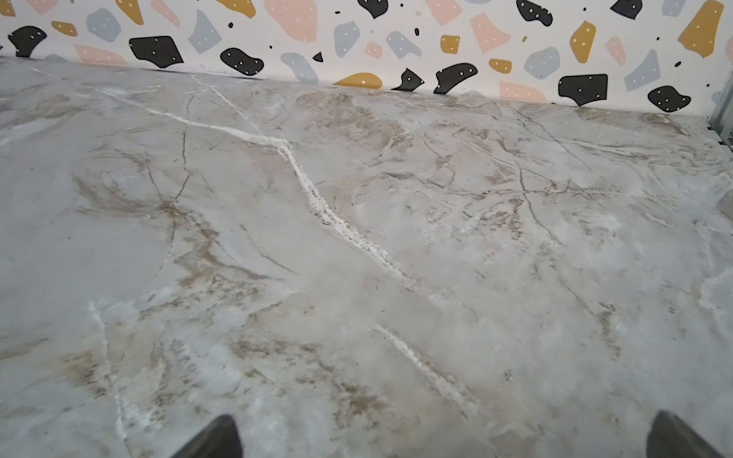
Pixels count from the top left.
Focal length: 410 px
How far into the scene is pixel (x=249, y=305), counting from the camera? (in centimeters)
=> 25.6 centimeters
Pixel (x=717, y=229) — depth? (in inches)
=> 10.5 inches
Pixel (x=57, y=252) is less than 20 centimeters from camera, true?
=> No
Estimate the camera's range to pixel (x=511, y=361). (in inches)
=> 8.4 inches
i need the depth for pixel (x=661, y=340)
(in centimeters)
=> 21.2 centimeters
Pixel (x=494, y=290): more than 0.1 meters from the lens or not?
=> Yes
